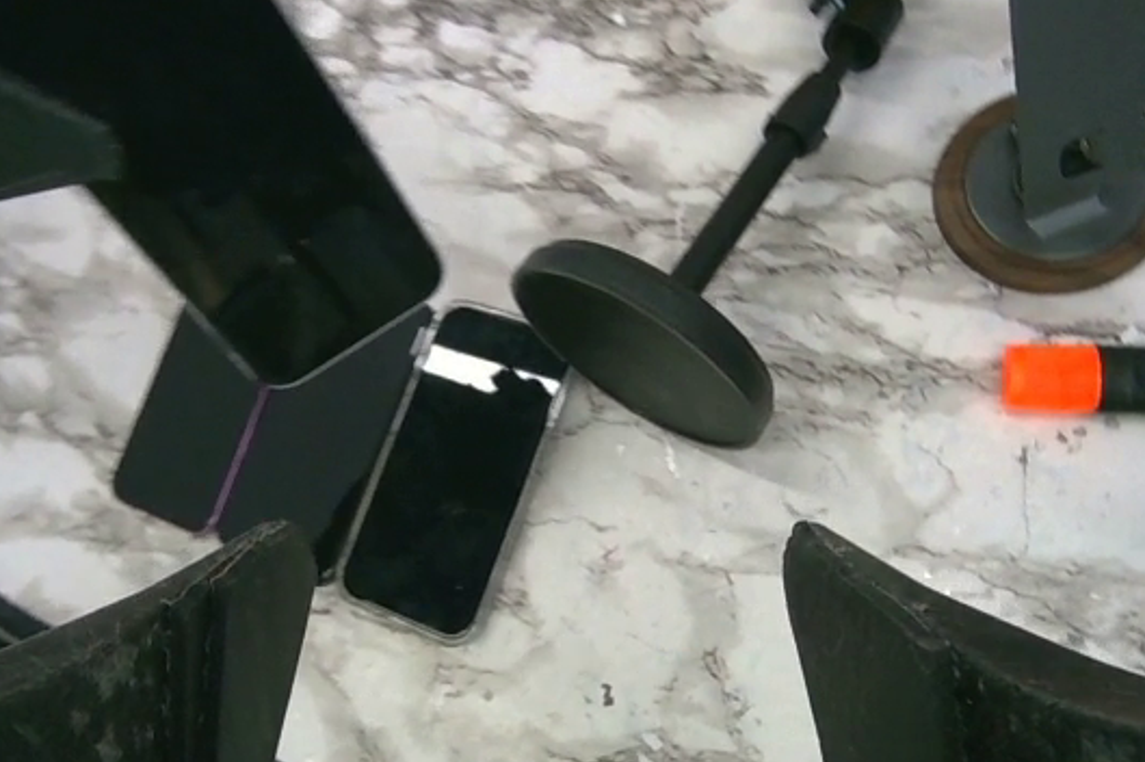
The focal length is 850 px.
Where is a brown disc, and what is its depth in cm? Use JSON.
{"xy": [1014, 269], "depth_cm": 34.8}
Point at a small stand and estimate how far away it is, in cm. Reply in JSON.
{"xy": [1061, 180], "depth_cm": 29.7}
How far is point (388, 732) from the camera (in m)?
0.380
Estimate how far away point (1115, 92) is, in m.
0.278
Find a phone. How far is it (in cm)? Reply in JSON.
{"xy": [436, 516], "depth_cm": 38.6}
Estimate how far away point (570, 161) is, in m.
0.418
